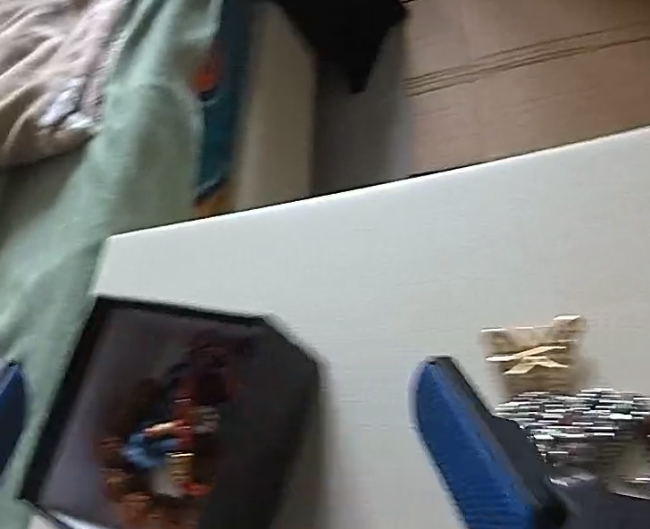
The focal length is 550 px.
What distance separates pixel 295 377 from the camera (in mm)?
228

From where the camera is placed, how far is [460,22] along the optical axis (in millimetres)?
926

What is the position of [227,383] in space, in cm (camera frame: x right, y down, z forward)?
(-4.1, 5.2, 23.0)

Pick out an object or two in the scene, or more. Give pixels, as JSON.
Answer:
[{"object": "silver chain", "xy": [583, 422]}]

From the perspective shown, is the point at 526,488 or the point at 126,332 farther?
the point at 126,332

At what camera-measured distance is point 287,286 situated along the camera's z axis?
0.917 ft

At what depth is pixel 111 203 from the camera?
1.293ft

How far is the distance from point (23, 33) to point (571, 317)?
1.909ft

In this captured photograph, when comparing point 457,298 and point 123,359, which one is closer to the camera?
point 457,298

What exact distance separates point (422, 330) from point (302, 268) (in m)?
0.074

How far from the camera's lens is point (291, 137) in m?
0.724

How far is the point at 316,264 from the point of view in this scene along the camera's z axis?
0.279 meters

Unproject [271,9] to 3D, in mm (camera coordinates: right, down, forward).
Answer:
(-68, -375, 751)

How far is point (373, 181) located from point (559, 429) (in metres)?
0.695

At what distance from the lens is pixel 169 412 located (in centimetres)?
23.3

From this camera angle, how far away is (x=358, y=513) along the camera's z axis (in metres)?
0.212

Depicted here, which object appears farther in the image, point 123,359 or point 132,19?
point 132,19

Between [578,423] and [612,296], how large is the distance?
55 mm
